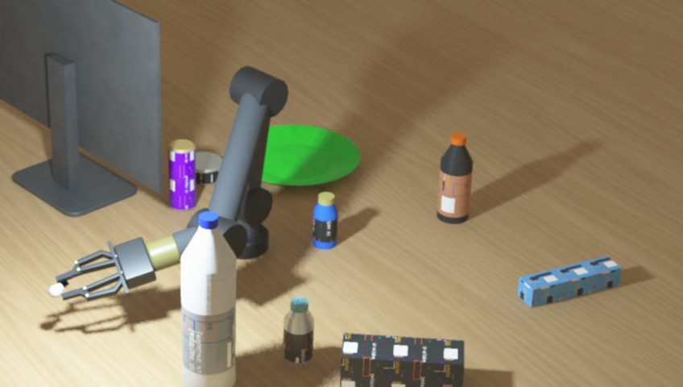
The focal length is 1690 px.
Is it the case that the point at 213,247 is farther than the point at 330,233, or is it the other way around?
the point at 330,233

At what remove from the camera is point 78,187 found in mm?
3343

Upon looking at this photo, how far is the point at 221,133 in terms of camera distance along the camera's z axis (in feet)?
11.792

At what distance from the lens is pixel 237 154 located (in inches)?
116.36

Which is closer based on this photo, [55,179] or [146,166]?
[146,166]

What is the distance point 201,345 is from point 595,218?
96.4 centimetres

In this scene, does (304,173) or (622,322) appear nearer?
(622,322)

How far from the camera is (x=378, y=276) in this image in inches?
122.47

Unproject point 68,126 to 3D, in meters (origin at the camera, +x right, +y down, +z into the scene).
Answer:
(-0.526, -0.128, 3.266)

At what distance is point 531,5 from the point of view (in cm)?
427.9

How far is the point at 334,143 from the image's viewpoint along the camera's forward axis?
354.6cm

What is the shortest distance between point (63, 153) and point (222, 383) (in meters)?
0.747

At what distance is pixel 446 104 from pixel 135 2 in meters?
0.911

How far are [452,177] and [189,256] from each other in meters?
0.741

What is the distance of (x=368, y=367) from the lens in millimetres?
2768

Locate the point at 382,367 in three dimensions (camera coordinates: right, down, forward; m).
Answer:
(0.068, 0.283, 2.766)

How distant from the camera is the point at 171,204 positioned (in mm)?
3296
